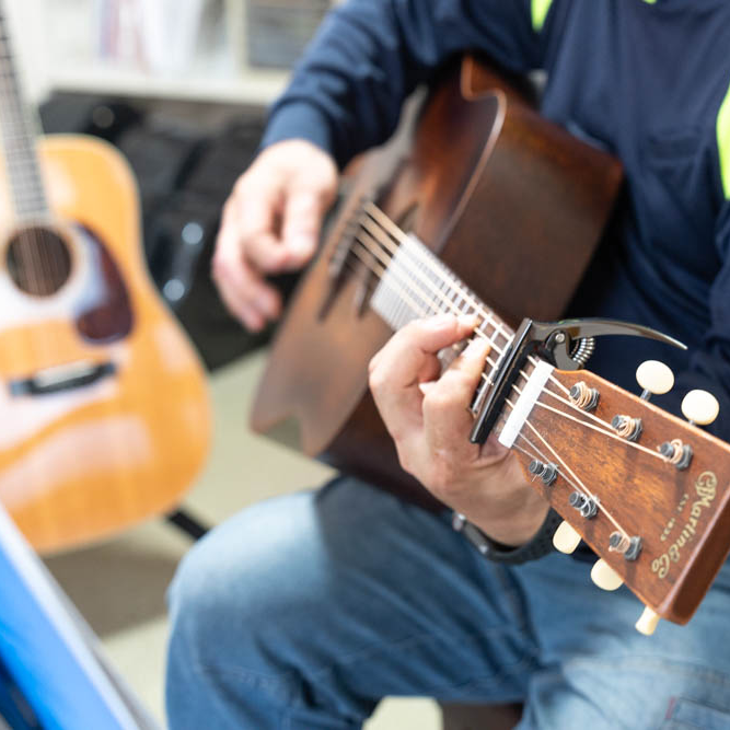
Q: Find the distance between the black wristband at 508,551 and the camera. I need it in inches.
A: 33.9 inches.
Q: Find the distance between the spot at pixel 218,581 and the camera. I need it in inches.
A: 38.8 inches.
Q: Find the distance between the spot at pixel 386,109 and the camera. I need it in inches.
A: 48.2 inches.
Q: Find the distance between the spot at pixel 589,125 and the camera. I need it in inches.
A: 39.7 inches.
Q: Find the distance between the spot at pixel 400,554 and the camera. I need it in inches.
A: 39.3 inches.
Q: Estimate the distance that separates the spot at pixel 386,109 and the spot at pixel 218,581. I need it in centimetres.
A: 43.8 centimetres.
